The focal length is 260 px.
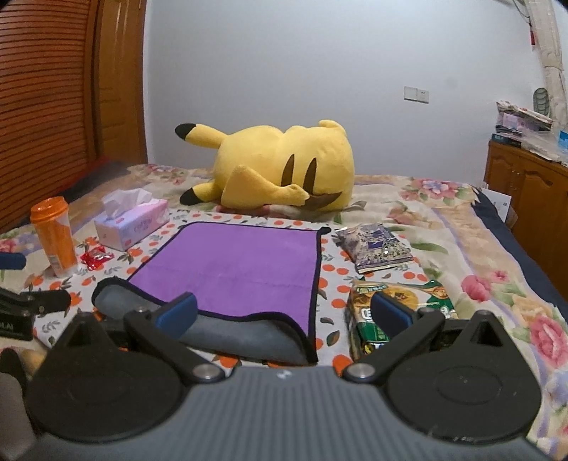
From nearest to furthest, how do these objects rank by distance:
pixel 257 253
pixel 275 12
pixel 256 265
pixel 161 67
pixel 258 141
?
pixel 256 265
pixel 257 253
pixel 258 141
pixel 275 12
pixel 161 67

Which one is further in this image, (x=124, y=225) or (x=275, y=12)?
(x=275, y=12)

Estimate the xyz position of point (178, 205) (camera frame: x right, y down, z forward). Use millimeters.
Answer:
(-312, -81, 725)

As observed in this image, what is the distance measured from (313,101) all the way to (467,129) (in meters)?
1.045

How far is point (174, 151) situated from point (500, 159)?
2.296 metres

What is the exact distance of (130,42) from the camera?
4.221 feet

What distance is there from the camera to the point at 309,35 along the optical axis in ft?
4.267

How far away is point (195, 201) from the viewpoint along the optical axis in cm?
73.9

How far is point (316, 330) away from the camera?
0.298 m

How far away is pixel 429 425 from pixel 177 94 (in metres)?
2.063

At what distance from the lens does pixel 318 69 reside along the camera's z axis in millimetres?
1395

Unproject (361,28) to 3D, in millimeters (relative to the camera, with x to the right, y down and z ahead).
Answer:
(474, -1273, 1214)

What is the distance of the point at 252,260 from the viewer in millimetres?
432

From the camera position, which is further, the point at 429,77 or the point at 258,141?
the point at 429,77

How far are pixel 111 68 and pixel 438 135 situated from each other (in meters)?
2.225

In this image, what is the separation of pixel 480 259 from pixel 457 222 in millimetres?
198

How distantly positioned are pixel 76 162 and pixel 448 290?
47.16 inches

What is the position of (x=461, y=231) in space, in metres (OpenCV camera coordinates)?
(0.465, -0.005, 0.582)

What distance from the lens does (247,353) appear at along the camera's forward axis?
0.830 feet

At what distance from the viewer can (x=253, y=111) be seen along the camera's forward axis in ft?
5.212

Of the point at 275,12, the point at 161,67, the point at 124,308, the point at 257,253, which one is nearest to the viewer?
the point at 124,308

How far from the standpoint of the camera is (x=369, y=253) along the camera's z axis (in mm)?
424
